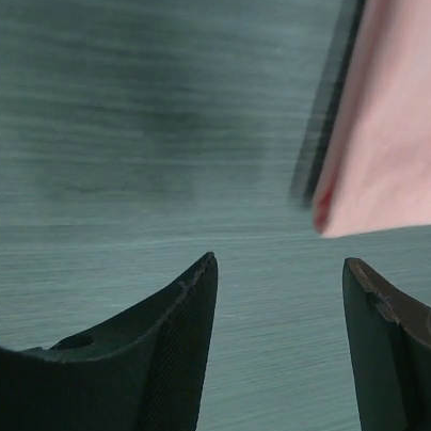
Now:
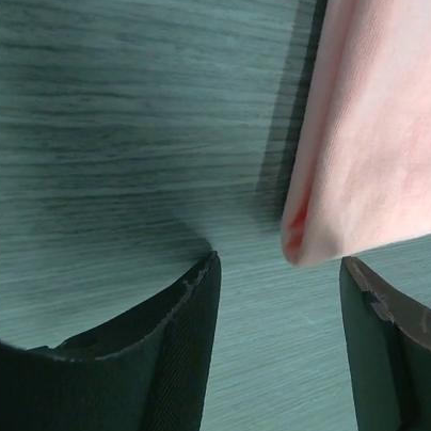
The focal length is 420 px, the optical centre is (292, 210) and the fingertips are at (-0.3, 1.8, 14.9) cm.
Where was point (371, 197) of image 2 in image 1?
[390, 185]
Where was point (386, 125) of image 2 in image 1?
[407, 123]
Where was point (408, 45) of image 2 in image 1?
[428, 57]
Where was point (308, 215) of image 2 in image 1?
[334, 195]
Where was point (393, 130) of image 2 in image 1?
[413, 128]
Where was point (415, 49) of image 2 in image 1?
out of view
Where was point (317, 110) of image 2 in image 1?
[347, 107]
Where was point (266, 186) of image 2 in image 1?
[303, 167]
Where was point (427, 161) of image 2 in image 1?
out of view
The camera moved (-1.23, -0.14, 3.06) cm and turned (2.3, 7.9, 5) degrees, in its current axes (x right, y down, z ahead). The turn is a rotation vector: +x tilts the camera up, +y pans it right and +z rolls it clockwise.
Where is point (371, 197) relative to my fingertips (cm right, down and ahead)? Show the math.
Match in image 1: (390, 185)
Lens distortion: small
Corrected for the turn = (390, 185) rotated by (-2.3, -7.9, -5) degrees = (329, 197)
Parallax in x = 329 − 371 = -42 px
Pixels from centre = 329 − 292 = 37 px
Depth = (focal length × move right − pixels from centre × move ahead) ÷ parallax = (420 × (-1.23) − 37 × 3.06) ÷ (-42) = (-516.6 − 113.22) ÷ (-42) = -629.82 ÷ (-42) = 15.0 cm
Right of the camera = (x − centre x) × depth ÷ focal length = (371 − 292) × 15.0 ÷ 420 = 2.8 cm
Down from the camera = (y − centre y) × depth ÷ focal length = (197 − 210) × 15.0 ÷ 420 = -0.5 cm
Offset = (right, down, depth) − fingertips = (2.8, -0.5, 15.0) − (-0.3, 1.8, 14.9) = (3.1, -2.3, 0.1) cm
Would closing now pinch that exact spot? no
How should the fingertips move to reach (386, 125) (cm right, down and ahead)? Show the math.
Match in image 1: (407, 123)
Lens distortion: small
Corrected for the turn = (407, 123) rotated by (-2.3, -7.9, -5) degrees = (339, 136)
Parallax in x = 339 − 386 = -47 px
Pixels from centre = 339 − 292 = 47 px
Depth = (focal length × move right − pixels from centre × move ahead) ÷ parallax = (420 × (-1.23) − 47 × 3.06) ÷ (-47) = (-516.6 − 143.82) ÷ (-47) = -660.42 ÷ (-47) = 14.1 cm
Right of the camera = (x − centre x) × depth ÷ focal length = (386 − 292) × 14.1 ÷ 420 = 3.2 cm
Down from the camera = (y − centre y) × depth ÷ focal length = (125 − 210) × 14.1 ÷ 420 = -2.9 cm
Offset = (right, down, depth) − fingertips = (3.2, -2.9, 14.1) − (-0.3, 1.8, 14.9) = (3.5, -4.7, -0.8) cm
Would closing now pinch that exact spot? no
